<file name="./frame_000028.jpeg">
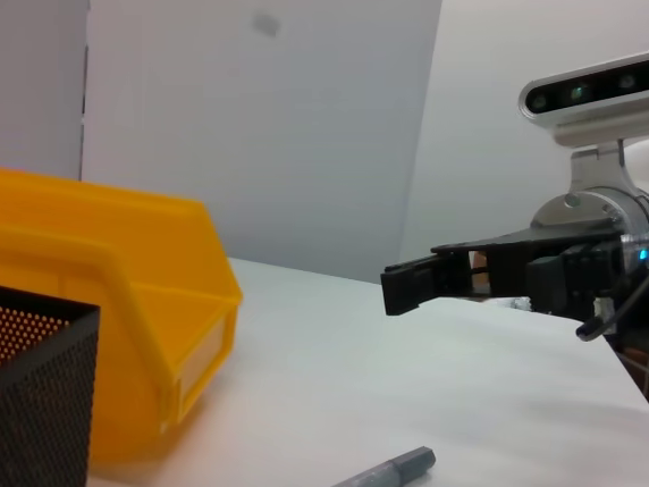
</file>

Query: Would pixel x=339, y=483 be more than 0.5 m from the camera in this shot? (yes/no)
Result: no
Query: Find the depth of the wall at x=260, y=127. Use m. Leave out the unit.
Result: 0.834
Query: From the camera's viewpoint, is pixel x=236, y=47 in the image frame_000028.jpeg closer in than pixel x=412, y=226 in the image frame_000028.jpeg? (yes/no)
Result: yes
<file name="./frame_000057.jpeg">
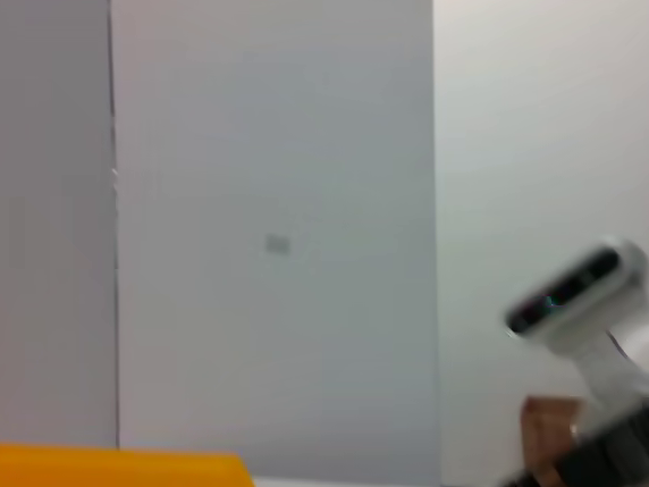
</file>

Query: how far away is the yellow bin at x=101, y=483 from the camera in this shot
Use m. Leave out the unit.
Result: 0.464
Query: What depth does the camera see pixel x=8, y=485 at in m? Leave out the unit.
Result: 0.472
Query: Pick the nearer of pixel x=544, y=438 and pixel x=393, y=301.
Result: pixel x=393, y=301
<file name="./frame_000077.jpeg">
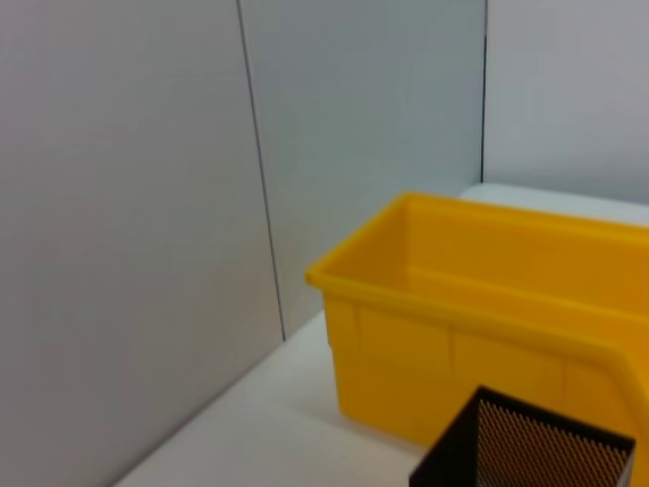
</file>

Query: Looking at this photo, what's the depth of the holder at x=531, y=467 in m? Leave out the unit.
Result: 0.333
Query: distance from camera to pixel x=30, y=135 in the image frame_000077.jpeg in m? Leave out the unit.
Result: 0.356
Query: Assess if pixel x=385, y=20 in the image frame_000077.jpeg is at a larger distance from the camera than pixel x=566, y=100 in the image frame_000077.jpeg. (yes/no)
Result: no
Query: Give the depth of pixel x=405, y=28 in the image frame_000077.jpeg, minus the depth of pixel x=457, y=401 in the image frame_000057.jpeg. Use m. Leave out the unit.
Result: -1.939
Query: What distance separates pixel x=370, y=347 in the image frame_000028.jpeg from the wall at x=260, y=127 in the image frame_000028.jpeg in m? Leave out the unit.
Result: 0.365
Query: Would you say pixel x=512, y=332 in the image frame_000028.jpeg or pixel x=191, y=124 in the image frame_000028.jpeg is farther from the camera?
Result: pixel x=191, y=124 in the image frame_000028.jpeg
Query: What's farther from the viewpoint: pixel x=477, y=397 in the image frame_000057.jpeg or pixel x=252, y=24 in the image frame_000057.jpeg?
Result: pixel x=477, y=397 in the image frame_000057.jpeg
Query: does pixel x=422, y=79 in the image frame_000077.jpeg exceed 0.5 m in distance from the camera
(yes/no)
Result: yes
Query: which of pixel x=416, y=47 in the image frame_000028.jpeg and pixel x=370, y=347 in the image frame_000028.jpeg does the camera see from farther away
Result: pixel x=416, y=47 in the image frame_000028.jpeg
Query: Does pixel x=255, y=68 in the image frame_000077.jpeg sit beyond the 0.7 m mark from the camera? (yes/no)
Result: no
